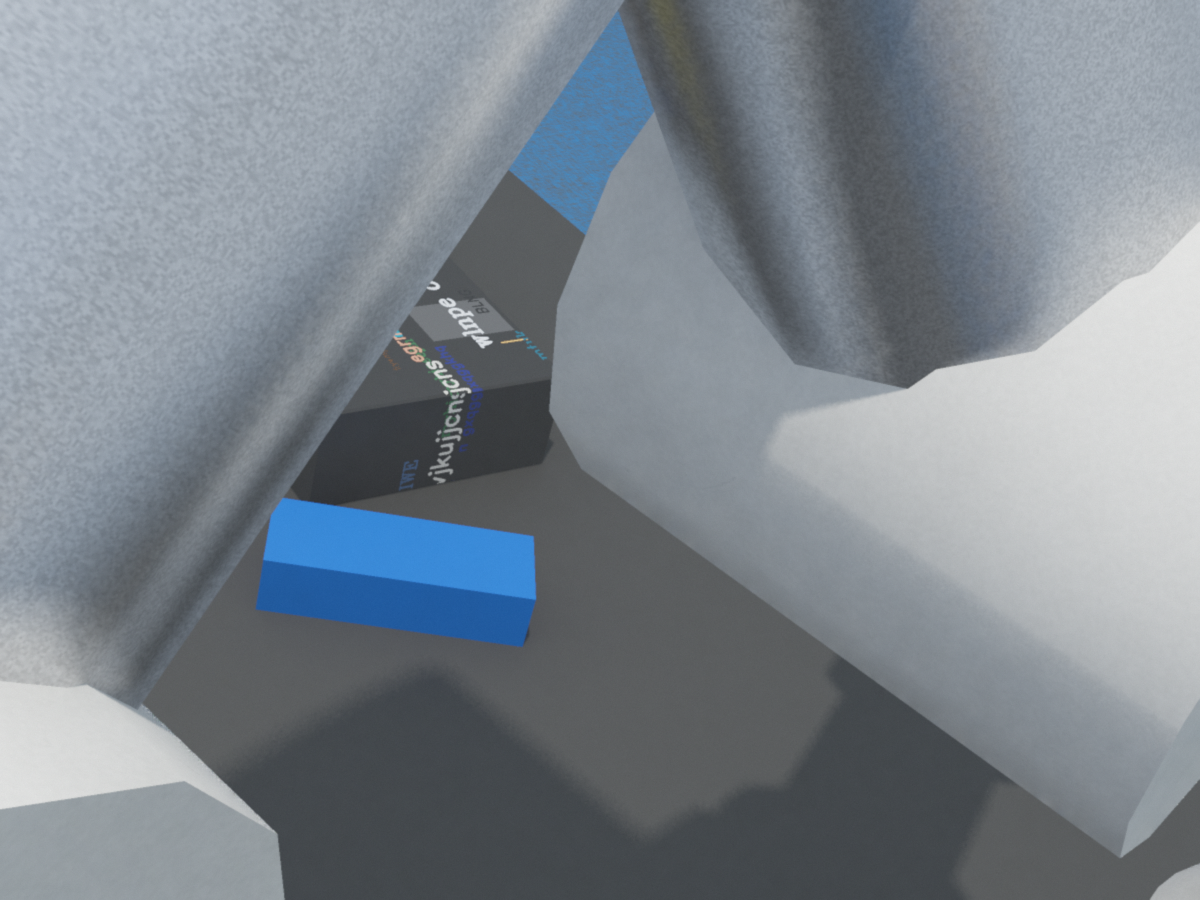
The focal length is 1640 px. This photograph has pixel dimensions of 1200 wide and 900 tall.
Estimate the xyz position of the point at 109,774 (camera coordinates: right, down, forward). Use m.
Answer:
(-0.039, 0.026, 0.132)

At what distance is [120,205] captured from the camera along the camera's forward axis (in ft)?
0.41

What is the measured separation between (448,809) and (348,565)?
0.267 ft

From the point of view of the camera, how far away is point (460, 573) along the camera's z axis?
48.7cm

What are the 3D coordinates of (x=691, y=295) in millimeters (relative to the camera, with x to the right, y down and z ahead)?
(12, -20, 208)

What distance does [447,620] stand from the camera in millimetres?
488

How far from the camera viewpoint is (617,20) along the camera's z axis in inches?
137.62

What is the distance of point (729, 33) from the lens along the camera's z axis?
17.2 centimetres

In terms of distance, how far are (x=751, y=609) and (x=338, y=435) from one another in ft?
0.48

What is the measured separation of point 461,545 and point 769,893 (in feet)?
0.45

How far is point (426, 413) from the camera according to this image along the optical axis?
52.8 centimetres

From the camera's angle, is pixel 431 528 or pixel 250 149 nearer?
pixel 250 149

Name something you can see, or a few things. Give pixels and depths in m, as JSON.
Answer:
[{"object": "block", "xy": [398, 573], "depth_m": 0.480}]

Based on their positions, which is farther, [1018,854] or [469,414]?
[469,414]

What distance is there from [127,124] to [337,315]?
2.5 centimetres

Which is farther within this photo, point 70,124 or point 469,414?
point 469,414

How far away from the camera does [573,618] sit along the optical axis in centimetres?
51.3

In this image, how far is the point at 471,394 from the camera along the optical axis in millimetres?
535
